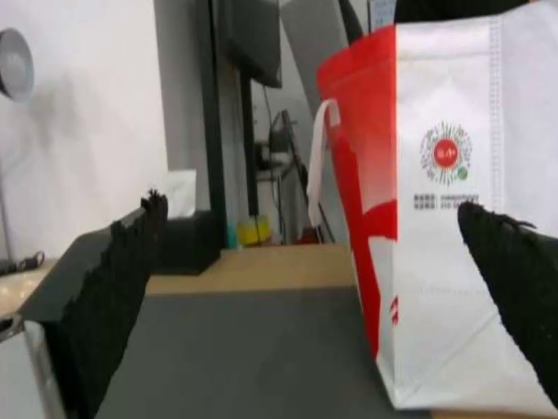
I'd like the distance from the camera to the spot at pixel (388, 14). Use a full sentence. The camera is separated from the spot at pixel (388, 14) by 252.0 cm.
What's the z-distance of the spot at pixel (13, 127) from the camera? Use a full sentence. Judging by eye, the spot at pixel (13, 127) is 101.2 cm from the camera.
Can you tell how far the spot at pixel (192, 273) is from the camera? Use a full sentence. Relative to the camera, the spot at pixel (192, 273) sits at a depth of 78.6 cm.
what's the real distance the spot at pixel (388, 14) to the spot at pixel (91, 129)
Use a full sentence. The segment joining the spot at pixel (388, 14) and the spot at pixel (91, 129) has a length of 222.8 cm.
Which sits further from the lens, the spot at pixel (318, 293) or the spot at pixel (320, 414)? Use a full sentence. Depth comparison of the spot at pixel (320, 414) and the spot at pixel (318, 293): the farther is the spot at pixel (318, 293).
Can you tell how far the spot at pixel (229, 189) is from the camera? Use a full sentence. The spot at pixel (229, 189) has a depth from the camera of 132.2 cm.
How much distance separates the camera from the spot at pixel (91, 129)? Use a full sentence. The camera is separated from the spot at pixel (91, 129) by 98.3 cm.
